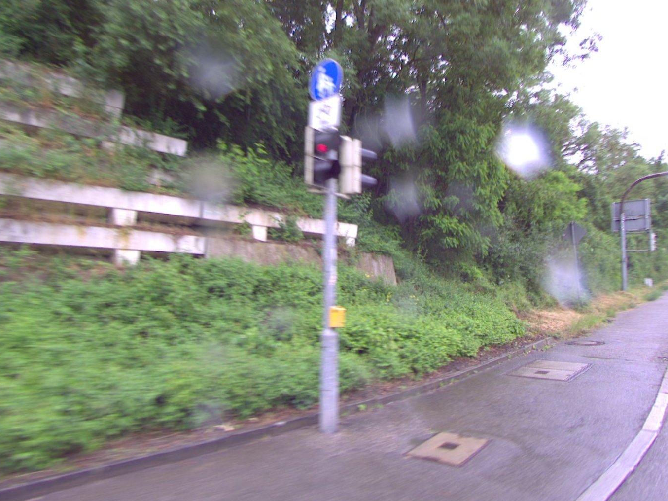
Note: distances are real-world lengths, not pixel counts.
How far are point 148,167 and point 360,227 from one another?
481cm

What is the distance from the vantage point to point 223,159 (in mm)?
9474

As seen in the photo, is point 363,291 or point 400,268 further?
point 400,268

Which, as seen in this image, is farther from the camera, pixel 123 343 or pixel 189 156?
pixel 189 156

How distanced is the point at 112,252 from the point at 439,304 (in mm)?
5924

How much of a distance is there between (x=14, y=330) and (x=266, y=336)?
274 centimetres

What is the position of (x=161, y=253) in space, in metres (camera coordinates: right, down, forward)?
(-2.64, 0.05, 7.46)

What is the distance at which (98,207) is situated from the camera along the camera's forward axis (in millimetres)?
6949

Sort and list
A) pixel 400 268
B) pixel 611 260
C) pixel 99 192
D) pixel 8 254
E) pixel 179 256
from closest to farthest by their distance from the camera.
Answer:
pixel 8 254 < pixel 99 192 < pixel 179 256 < pixel 400 268 < pixel 611 260

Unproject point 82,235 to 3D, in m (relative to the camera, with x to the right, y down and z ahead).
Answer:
(-3.43, -0.19, 6.63)

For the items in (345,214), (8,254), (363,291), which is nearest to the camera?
(8,254)

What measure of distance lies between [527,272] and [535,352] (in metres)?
7.04

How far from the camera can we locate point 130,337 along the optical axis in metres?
5.73

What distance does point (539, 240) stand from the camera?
1813 centimetres

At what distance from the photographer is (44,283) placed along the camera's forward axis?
238 inches

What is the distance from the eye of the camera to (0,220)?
5.97 meters

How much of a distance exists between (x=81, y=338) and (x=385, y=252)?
22.9 ft

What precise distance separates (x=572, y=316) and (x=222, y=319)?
425 inches

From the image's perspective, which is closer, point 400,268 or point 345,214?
point 345,214

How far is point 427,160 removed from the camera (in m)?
13.4

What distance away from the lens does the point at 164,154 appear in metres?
8.08

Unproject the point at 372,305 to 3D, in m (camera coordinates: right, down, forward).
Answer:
(0.68, 0.94, 8.55)

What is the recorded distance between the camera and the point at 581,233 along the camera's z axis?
64.3 ft
